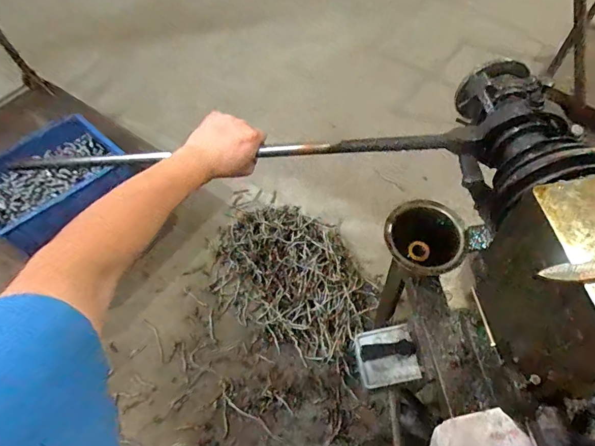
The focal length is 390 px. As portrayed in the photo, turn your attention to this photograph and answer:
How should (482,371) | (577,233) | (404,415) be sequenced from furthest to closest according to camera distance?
(404,415)
(482,371)
(577,233)

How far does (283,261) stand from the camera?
4.469 feet

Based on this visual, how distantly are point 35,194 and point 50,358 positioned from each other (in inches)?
49.49

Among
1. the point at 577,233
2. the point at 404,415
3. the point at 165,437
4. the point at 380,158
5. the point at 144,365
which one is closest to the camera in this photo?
the point at 577,233

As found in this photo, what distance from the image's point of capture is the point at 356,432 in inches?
45.54

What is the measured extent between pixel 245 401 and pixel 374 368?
0.741m

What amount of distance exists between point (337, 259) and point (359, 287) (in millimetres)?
124

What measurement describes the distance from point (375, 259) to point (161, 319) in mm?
791

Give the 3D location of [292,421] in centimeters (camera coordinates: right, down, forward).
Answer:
(-1.1, 60.1, 120.2)

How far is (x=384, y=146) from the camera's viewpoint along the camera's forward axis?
519 millimetres

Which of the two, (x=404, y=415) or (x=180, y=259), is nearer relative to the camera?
(x=404, y=415)

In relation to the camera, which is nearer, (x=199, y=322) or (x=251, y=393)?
(x=251, y=393)

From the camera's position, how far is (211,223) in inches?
64.75

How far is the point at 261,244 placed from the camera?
1447 mm

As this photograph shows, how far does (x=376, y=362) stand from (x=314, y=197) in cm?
115.6

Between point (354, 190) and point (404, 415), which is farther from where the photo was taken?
point (354, 190)

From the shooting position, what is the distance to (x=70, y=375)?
327 millimetres

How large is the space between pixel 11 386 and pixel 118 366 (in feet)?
3.784

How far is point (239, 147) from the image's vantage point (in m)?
0.519

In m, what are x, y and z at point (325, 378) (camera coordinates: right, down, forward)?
(0.094, 0.493, 1.250)

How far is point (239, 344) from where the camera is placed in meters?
1.358

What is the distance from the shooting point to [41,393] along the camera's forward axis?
321 mm

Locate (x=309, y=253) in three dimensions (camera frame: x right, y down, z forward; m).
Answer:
(0.046, 0.104, 1.353)
